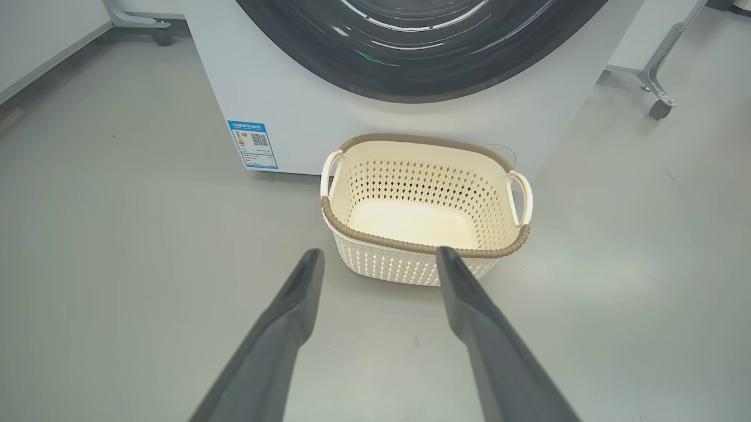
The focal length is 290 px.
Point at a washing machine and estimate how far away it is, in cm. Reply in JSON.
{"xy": [467, 71], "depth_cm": 34.9}
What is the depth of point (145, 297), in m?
0.396
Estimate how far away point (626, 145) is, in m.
0.745
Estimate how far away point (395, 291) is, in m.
0.434
